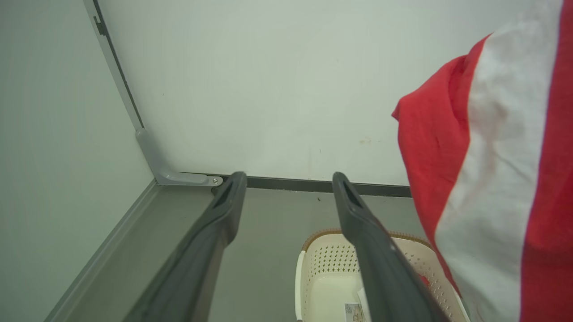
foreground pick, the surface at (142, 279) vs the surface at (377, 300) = The surface at (377, 300).
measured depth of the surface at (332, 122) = 23 inches.
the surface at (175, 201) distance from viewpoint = 28 inches.
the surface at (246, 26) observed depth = 19 inches.
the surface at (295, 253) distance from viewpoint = 23 inches.
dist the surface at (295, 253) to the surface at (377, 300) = 21 inches.
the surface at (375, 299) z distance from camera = 3 inches.
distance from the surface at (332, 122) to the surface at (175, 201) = 22 inches.
